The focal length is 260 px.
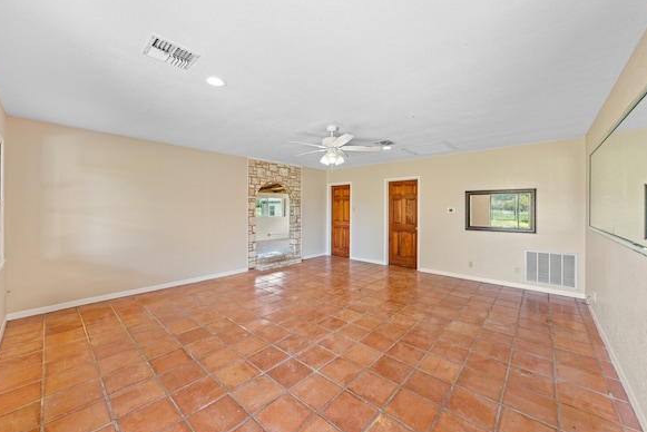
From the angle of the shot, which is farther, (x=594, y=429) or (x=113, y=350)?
(x=113, y=350)

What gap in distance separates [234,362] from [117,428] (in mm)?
864

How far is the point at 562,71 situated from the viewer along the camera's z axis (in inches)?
87.1

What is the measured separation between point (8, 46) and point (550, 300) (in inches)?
256

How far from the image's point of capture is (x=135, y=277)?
4259 mm

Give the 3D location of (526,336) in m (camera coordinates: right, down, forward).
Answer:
(2.19, 1.31, 2.77)

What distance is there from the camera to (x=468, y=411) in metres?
1.75

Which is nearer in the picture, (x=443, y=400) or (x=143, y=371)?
(x=443, y=400)

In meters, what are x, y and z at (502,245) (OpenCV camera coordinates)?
(3.26, 0.55, 4.72)

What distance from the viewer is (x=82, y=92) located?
8.81ft

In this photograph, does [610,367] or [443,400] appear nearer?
[443,400]

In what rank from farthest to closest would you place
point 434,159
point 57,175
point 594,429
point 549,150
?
point 434,159 > point 549,150 > point 57,175 > point 594,429

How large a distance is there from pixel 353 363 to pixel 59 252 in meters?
4.20

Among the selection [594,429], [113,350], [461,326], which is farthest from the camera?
[461,326]

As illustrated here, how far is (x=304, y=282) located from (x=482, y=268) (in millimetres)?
3375

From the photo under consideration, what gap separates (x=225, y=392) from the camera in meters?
1.95

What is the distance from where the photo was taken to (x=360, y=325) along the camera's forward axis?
3052 millimetres

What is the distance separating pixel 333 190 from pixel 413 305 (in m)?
4.50

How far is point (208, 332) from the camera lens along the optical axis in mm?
2910

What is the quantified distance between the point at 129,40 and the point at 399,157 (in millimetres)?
4874

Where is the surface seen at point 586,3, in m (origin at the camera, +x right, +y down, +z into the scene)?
(1.49, -1.20, 1.51)

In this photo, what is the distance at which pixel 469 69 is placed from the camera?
7.17 ft

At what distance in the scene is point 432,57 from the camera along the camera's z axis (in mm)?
2028
